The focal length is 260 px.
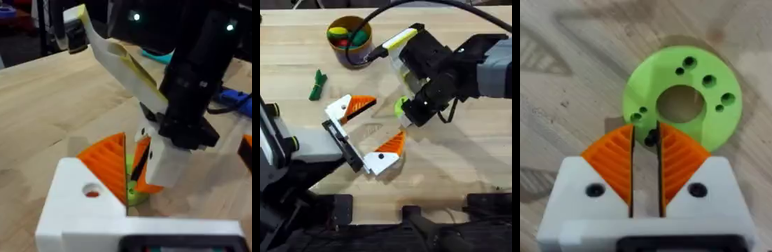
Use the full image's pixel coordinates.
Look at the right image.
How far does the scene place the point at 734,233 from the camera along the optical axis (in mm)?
107

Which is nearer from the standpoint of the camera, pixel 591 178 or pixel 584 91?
pixel 591 178

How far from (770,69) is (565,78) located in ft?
0.529

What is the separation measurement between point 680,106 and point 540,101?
0.120 m

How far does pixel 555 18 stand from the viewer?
19.3 cm

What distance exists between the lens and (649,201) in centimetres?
25.2

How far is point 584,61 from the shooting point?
204 mm

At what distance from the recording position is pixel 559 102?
0.219 metres

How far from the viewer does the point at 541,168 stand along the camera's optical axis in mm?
248

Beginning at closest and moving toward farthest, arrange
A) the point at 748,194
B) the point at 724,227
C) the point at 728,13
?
the point at 724,227 → the point at 728,13 → the point at 748,194

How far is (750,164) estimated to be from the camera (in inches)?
8.91

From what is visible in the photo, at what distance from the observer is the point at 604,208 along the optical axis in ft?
0.408

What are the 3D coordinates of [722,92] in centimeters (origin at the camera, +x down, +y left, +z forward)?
(-2.6, -5.9, 20.0)

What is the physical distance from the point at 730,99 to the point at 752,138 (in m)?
0.040

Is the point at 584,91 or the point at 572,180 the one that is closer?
the point at 572,180

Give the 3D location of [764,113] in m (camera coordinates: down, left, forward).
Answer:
(-0.010, -0.095, 0.208)

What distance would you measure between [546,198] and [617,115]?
0.397 ft
